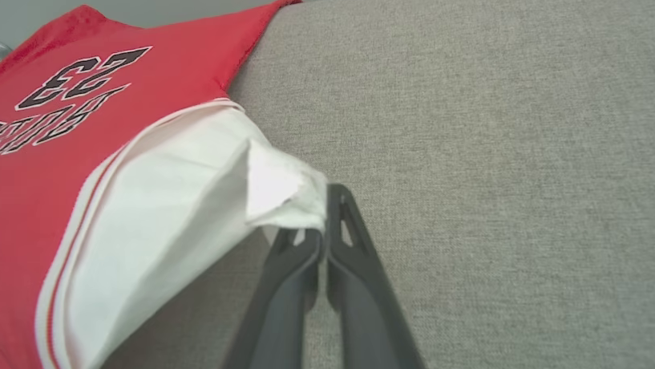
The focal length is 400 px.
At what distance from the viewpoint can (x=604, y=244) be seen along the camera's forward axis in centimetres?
16.6

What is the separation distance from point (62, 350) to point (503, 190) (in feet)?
0.605

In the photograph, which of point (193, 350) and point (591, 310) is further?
point (193, 350)

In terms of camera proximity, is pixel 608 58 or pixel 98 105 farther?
pixel 98 105

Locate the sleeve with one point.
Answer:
(174, 215)

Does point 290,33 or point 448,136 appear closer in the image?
point 448,136

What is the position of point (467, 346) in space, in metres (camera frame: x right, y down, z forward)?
(0.053, 0.061, 0.156)

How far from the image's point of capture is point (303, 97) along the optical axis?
0.249 metres

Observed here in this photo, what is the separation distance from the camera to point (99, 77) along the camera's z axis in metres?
0.298

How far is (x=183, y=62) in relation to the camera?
278mm

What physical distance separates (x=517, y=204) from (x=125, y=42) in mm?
343

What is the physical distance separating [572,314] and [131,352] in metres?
0.187

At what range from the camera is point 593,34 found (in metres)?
0.231

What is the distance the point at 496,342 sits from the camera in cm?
15.5

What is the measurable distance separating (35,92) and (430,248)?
33.5cm

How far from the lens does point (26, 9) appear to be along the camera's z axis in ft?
2.082

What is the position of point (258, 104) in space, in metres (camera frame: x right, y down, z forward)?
(-0.046, -0.053, 0.255)

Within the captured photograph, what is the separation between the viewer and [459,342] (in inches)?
6.18
